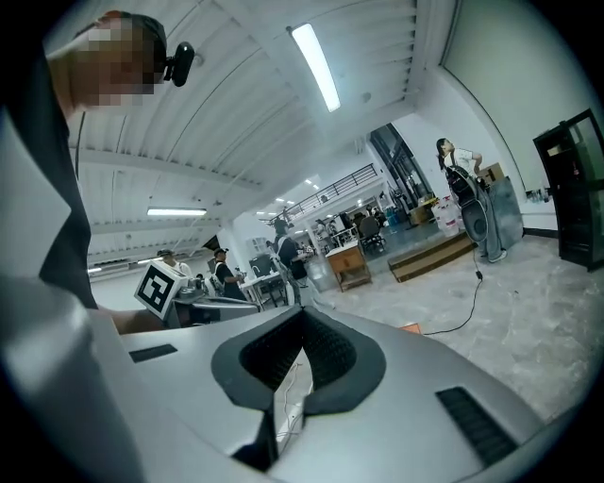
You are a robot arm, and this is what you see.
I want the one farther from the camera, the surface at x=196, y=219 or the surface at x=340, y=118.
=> surface at x=196, y=219
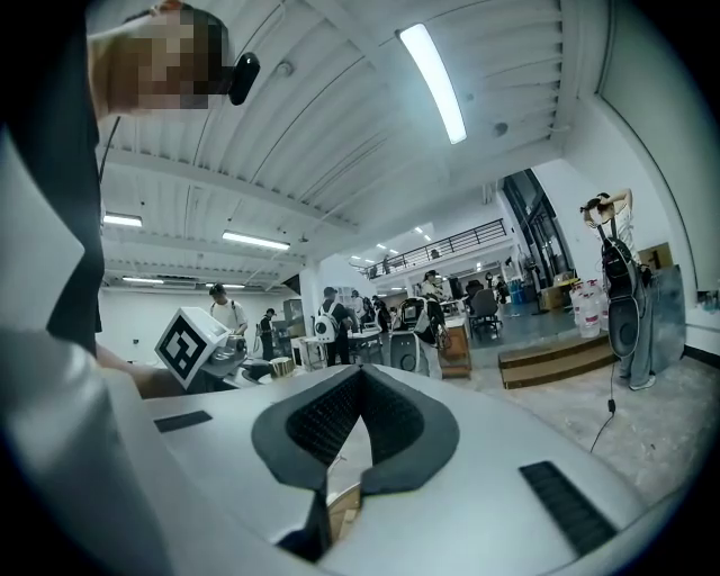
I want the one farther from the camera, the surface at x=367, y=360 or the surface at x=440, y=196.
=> surface at x=367, y=360
